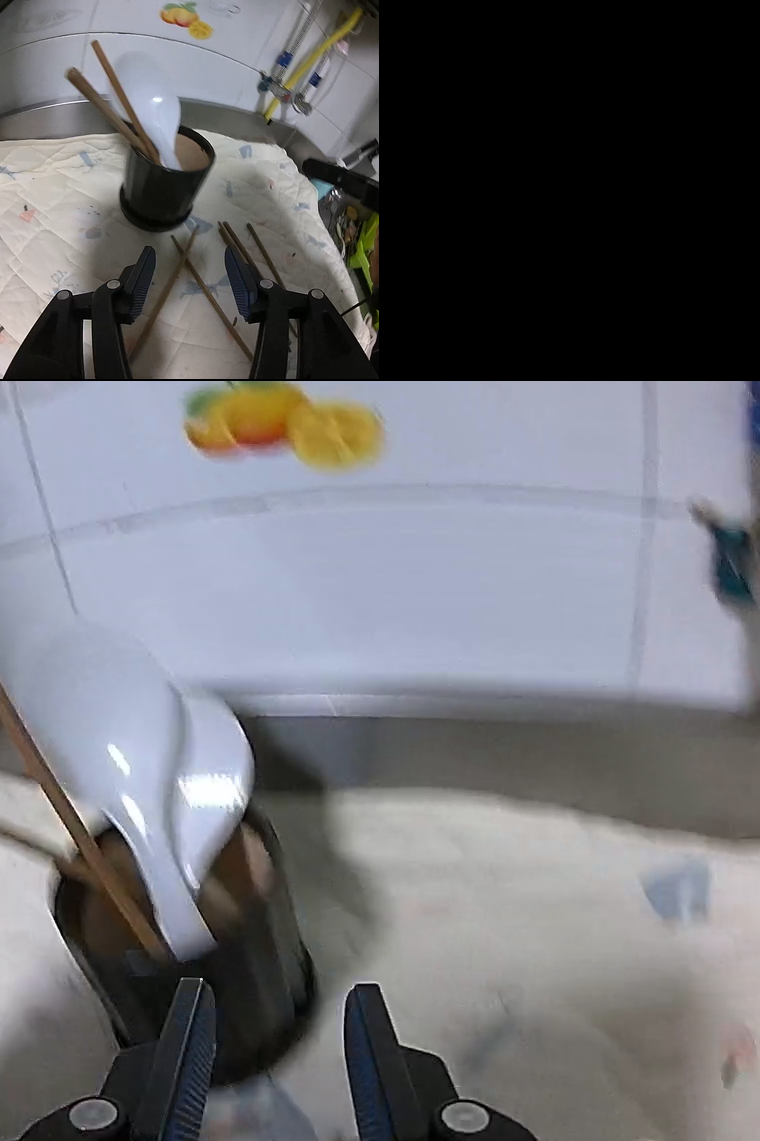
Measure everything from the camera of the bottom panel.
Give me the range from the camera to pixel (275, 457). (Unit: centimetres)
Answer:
It's 28.3 cm away.
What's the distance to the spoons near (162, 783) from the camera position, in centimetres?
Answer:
The camera is 25.5 cm from the spoons near (162, 783).
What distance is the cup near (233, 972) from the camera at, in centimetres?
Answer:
It's about 22.7 cm away.
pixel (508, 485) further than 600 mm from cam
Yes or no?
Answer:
no
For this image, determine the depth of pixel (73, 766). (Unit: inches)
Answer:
It's roughly 9.6 in from the lens.
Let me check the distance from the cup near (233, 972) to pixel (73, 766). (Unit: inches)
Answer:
It's about 4.5 in.
